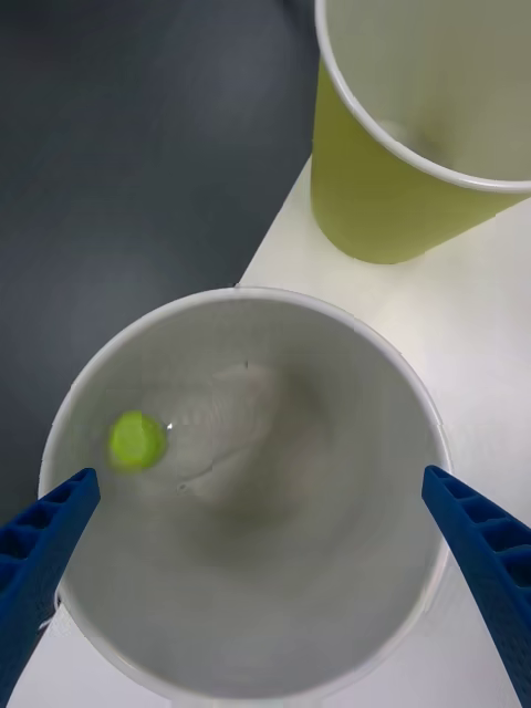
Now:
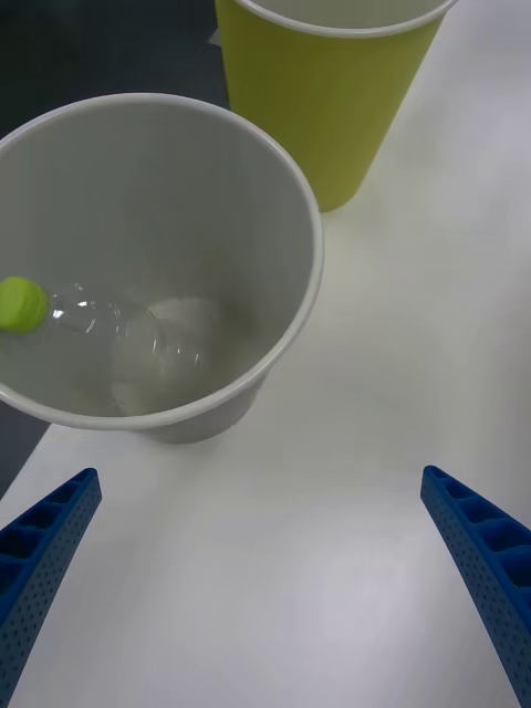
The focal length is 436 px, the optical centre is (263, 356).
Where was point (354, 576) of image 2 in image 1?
[400, 647]
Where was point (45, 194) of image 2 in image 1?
[131, 375]
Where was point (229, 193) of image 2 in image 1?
[330, 357]
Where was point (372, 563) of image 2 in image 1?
[417, 636]
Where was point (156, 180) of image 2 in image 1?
[247, 334]
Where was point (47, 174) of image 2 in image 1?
[134, 363]
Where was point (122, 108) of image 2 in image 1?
[224, 303]
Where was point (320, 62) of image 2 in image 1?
[452, 197]
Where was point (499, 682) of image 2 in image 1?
out of view
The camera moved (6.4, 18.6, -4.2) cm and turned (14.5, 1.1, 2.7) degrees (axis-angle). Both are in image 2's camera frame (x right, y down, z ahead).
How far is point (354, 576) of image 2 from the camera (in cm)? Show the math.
Match in image 1: (400, 647)
Lens distortion: small
Without the rotation = (400, 647) rotated by (-14.5, -1.1, -2.7) degrees = (443, 831)
Parallax in y = 831 - 576 = 255 px
Pixels from centre = 831 - 356 = 475 px
Depth = (focal length * move down - pixels from centre * move ahead) / parallax = (436 * 18.6 - 475 * (-4.2)) / 255 = (8109.6 - (-1995)) / 255 = 10104.6 / 255 = 39.6 cm
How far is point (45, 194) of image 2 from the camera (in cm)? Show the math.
Match in image 1: (131, 375)
Lens distortion: small
Without the rotation = (131, 375) rotated by (-14.5, -1.1, -2.7) degrees = (119, 497)
Parallax in y = 497 - 194 = 303 px
Pixels from centre = 497 - 356 = 141 px
Depth = (focal length * move down - pixels from centre * move ahead) / parallax = (436 * 18.6 - 141 * (-4.2)) / 303 = (8109.6 - (-592.2)) / 303 = 8701.8 / 303 = 28.7 cm
